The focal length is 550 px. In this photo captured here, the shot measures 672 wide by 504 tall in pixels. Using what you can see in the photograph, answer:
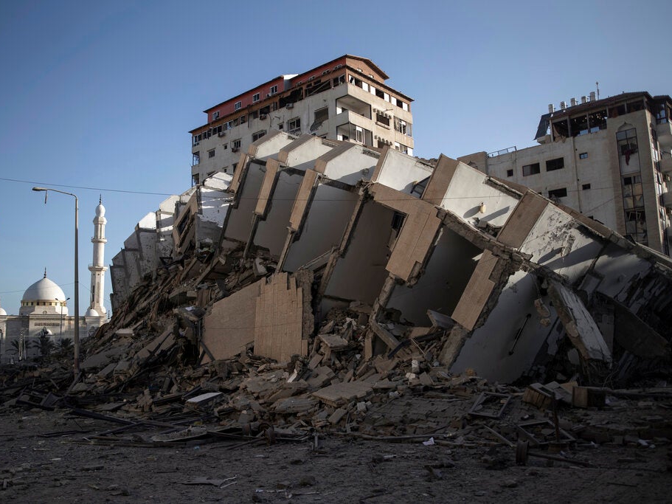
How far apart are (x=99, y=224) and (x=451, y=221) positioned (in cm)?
6135

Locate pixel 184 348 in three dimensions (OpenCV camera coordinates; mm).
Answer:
(-4545, 2888, 16481)

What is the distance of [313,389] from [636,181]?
89.1ft

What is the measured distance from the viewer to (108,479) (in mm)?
6315

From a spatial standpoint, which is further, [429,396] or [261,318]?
[261,318]

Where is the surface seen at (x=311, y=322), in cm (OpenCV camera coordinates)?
(-62, 180, 1414)

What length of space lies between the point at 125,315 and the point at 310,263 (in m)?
10.5

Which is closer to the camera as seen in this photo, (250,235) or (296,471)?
(296,471)

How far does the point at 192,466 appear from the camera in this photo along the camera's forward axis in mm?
6937

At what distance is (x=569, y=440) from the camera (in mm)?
6866

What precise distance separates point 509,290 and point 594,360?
2032mm

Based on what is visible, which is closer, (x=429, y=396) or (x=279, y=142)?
(x=429, y=396)

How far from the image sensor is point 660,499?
470 centimetres

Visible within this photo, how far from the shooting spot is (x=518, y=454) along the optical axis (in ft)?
20.3

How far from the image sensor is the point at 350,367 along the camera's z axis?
1218 cm

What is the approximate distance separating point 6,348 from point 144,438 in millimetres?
53128

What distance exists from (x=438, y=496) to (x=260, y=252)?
15.8 m

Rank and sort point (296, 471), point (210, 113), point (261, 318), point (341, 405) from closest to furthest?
point (296, 471) → point (341, 405) → point (261, 318) → point (210, 113)

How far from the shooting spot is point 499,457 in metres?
6.45

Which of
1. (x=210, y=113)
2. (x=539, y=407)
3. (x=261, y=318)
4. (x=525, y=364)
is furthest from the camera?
(x=210, y=113)

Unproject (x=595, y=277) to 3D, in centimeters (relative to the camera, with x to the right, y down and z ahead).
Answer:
(585, 58, 1243)

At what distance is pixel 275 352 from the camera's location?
14.6 m

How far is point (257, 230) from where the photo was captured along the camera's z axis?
784 inches
